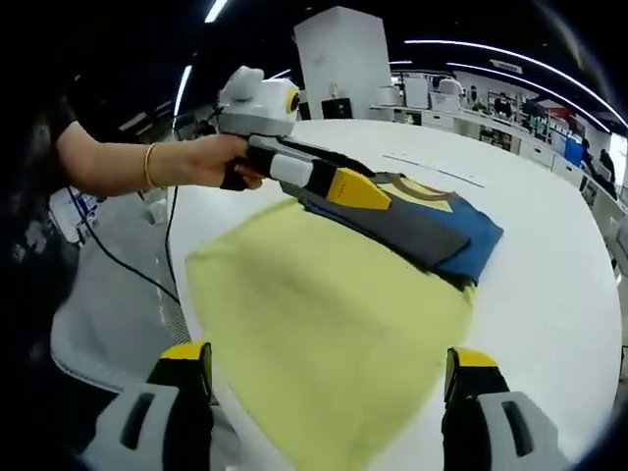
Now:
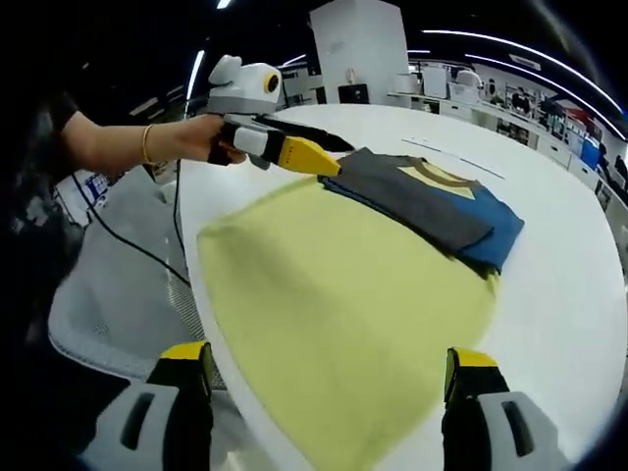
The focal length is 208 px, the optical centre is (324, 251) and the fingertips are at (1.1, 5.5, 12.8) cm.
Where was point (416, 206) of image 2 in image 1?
[392, 223]
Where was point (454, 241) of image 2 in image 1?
[430, 256]
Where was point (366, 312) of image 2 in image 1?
[346, 327]
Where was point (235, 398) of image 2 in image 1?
[228, 414]
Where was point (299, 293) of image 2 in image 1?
[284, 311]
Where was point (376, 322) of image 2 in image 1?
[356, 336]
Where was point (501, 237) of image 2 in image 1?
[479, 248]
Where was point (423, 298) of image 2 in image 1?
[399, 313]
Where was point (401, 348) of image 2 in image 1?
[382, 359]
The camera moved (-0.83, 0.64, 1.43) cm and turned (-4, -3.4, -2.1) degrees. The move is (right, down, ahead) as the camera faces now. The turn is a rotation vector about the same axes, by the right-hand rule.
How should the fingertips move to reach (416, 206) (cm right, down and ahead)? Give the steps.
Match in image 1: (392, 223)
Lens distortion: small
Corrected for the turn = (392, 223) rotated by (4, 3.4, 2.1) degrees = (408, 210)
Parallax in x = 408 − 416 = -8 px, too small to triangulate
Estimated depth ≈ 26.3 cm
Right of the camera ≈ 12.7 cm
Down from the camera ≈ -6.3 cm
Offset = (right, down, depth) − fingertips = (12.7, -6.3, 26.3) − (1.1, 5.5, 12.8) = (11.6, -11.8, 13.5) cm
Between the fingers? no
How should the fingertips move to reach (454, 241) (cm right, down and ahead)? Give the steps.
Match in image 1: (430, 256)
Lens distortion: too large to triangulate
Estimated depth ≈ 20.6 cm
Right of the camera ≈ 15.0 cm
Down from the camera ≈ -1.2 cm
Offset = (right, down, depth) − fingertips = (15.0, -1.2, 20.6) − (1.1, 5.5, 12.8) = (13.9, -6.7, 7.8) cm
Between the fingers? no
